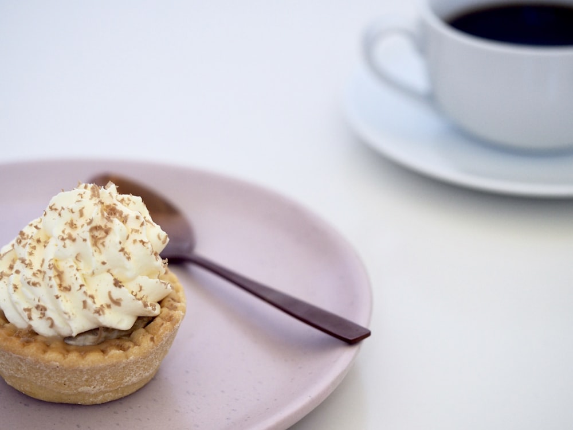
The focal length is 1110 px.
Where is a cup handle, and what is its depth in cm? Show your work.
Location: (379, 38)
Opposite edges: (380, 20), (424, 102)
Span in the image = √((424 - 380)² + (102 - 20)²) = 93 px
Real span ≈ 4.4 cm
Depth = focal length × real span / span in the image = 1110 × 4.4 / 93 = 52.5 cm
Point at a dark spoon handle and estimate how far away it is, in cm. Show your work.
Location: (287, 303)
Opposite edges: (169, 258), (365, 337)
Span in the image = √((365 - 169)² + (337 - 258)²) = 211 px
Real span ≈ 7.6 cm
Depth = focal length × real span / span in the image = 1110 × 7.6 / 211 = 40.0 cm
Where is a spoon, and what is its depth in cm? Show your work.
Location: (260, 290)
Opposite edges: (93, 178), (352, 343)
Span in the image = √((352 - 93)² + (343 - 178)²) = 307 px
Real span ≈ 12.1 cm
Depth = focal length × real span / span in the image = 1110 × 12.1 / 307 = 43.7 cm
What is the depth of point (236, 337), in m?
0.407
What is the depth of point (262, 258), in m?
0.449
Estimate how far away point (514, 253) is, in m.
0.464
